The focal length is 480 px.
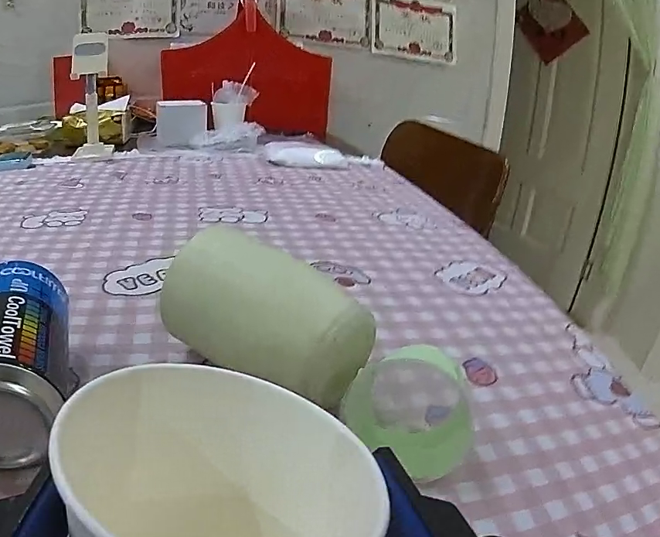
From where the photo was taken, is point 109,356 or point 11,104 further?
point 11,104

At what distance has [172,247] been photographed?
0.439 metres

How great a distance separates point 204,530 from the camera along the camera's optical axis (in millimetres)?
120

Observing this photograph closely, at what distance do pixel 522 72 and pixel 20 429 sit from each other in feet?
8.230

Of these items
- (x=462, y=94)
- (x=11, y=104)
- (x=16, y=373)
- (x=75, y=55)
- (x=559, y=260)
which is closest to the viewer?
(x=16, y=373)

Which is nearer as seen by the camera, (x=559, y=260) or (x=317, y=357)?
(x=317, y=357)

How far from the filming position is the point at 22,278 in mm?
222

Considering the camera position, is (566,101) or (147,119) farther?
(566,101)

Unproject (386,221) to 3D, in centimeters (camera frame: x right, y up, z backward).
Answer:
(7.0, 5.8, -58.7)

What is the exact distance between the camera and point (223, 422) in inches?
4.94

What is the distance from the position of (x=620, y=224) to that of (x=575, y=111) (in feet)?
1.802

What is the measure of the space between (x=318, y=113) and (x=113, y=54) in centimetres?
58.9

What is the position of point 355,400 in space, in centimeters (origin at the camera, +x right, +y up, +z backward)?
(1.4, -6.4, -22.9)

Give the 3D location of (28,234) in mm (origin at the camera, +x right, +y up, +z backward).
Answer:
(-314, 45, -433)

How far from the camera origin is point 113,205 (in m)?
0.538

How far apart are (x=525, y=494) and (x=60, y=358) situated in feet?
0.825

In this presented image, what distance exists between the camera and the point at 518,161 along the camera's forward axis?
2.284 metres

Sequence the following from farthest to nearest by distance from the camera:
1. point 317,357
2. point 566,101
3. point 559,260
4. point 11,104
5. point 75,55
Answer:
point 559,260, point 566,101, point 11,104, point 75,55, point 317,357

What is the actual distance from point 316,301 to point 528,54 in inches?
93.69

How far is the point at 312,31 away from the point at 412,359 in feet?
4.141

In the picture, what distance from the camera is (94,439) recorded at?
0.101m

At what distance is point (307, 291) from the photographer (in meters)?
0.240

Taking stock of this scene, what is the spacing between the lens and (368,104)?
4.577 ft
